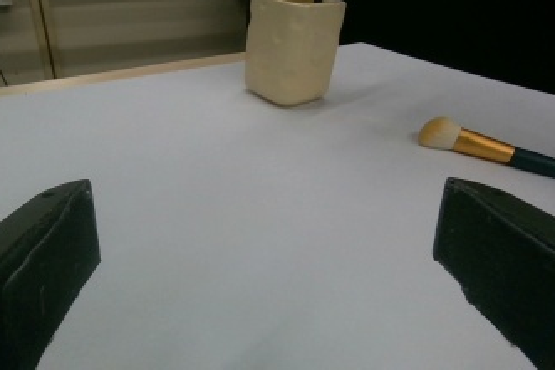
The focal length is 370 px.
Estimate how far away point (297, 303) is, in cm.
19.1
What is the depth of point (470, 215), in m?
0.082
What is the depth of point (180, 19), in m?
1.669
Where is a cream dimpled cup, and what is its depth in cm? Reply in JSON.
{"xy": [294, 46], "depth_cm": 36.5}
